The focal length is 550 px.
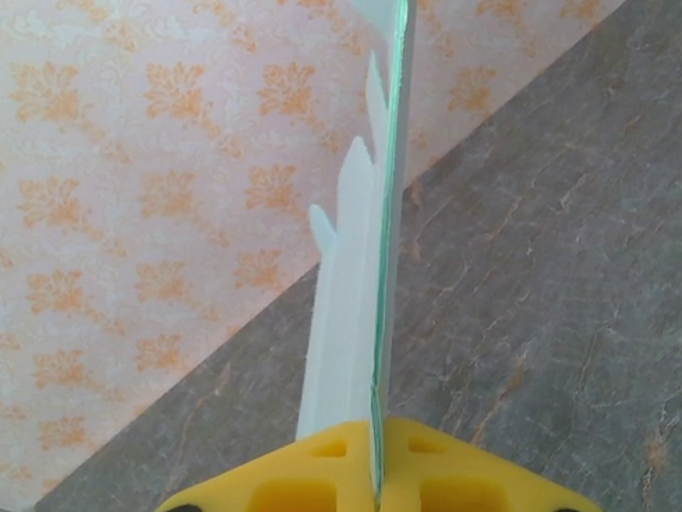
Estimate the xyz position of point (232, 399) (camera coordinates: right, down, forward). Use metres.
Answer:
(-0.106, 0.140, 0.544)

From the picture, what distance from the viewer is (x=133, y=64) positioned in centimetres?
43.8

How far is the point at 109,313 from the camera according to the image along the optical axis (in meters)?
0.554

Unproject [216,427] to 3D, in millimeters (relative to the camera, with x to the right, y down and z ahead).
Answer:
(-118, 164, 534)

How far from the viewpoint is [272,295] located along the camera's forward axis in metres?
0.601

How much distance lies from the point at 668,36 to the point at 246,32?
1.242 feet

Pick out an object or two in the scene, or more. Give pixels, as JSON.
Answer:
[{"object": "sheet", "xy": [356, 285]}]

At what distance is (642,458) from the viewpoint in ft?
1.014

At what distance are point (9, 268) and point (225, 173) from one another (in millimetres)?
207

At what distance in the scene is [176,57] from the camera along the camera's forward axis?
0.445 metres

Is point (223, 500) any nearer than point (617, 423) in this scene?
Yes

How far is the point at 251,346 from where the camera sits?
57.3cm

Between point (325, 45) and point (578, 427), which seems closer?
point (578, 427)

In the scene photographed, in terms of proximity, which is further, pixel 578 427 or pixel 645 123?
pixel 645 123

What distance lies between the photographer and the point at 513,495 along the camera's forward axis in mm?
65

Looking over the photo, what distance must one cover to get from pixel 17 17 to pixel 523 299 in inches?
16.71

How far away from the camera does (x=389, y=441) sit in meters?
0.081

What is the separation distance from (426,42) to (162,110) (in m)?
0.244
